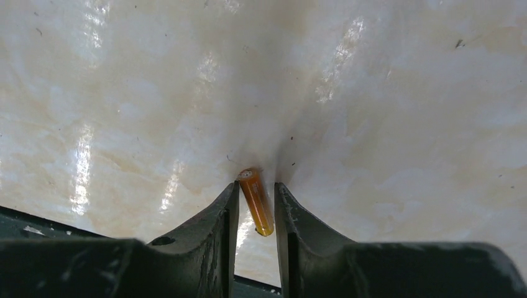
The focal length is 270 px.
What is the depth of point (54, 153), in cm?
14.3
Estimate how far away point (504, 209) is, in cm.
15.5
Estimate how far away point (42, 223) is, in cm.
17.0
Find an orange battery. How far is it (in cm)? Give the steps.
Position in the image: (249, 179)
Edges: (248, 205), (267, 199)
Size in the image = √((267 - 248)² + (205 - 199)²) = 20 px
True size ≈ 1.1 cm
Depth = focal length · true size / size in the image = 270 · 1.1 / 20 = 14.8 cm
